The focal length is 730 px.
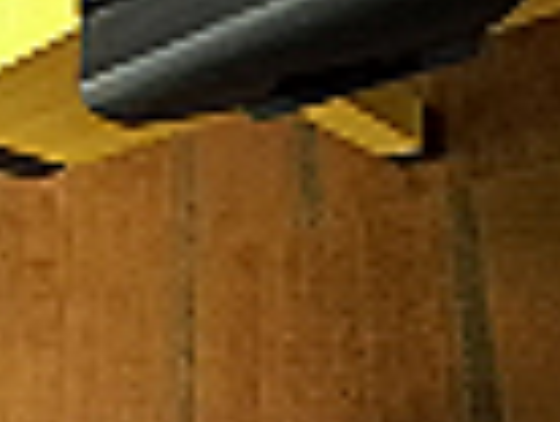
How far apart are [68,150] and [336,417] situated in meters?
0.731

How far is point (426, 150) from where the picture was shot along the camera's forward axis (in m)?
1.157

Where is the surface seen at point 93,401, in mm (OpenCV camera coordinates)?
(-397, 410, 1593)

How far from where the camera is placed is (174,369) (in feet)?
4.720

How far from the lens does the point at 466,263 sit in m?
1.071

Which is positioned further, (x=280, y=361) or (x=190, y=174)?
(x=190, y=174)

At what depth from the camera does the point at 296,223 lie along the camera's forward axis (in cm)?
130.4

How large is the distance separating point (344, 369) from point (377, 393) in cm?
7.2

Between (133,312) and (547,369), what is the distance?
0.891 m

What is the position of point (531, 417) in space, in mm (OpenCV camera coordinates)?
(336, 277, 965)

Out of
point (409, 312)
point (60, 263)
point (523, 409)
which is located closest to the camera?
point (523, 409)

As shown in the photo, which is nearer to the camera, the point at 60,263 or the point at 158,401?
the point at 158,401

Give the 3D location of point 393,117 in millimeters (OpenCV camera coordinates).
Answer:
(162, -132, 1034)

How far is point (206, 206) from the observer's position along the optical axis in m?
1.471

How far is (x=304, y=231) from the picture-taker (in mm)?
1289

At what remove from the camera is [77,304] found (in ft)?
5.571

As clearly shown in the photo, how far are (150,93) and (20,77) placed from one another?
0.150m

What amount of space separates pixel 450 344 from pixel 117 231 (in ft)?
2.829

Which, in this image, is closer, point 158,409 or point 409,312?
point 409,312

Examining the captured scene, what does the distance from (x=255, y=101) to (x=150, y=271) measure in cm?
121.9

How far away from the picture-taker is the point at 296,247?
4.240 feet

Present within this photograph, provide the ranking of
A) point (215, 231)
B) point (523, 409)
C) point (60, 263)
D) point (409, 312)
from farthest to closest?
point (60, 263) > point (215, 231) > point (409, 312) > point (523, 409)

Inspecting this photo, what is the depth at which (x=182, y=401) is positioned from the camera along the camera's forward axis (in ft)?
4.616
